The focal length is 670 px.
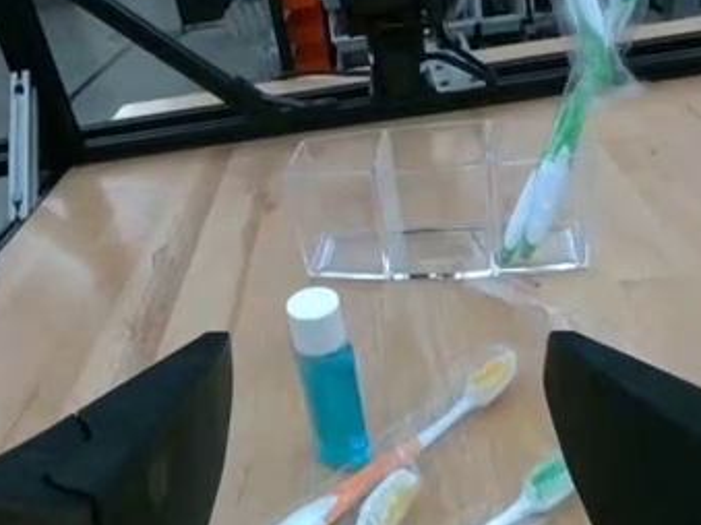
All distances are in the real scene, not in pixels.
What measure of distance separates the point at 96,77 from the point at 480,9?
2029mm

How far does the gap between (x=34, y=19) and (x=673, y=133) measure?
57.5 centimetres

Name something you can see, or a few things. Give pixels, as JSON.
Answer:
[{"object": "clear plastic holder", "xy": [443, 197]}]

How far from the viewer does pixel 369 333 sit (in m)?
0.390

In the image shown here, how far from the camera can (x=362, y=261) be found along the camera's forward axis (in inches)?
17.84

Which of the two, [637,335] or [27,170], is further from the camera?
[27,170]

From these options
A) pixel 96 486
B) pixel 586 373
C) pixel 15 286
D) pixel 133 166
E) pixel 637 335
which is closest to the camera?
pixel 96 486

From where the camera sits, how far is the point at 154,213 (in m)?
0.562

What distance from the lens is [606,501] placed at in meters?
0.090

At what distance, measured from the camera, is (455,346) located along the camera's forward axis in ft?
1.218

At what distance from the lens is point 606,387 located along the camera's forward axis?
8.8 cm

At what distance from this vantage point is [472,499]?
11.35 inches

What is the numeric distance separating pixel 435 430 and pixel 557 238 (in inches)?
6.72

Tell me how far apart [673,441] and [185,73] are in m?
0.624

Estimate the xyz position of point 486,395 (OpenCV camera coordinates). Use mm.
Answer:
(67, 66, 336)

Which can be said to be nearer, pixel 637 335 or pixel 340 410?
pixel 340 410

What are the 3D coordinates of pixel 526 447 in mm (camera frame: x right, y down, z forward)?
(79, 83, 307)

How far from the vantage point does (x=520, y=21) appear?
6.815 ft
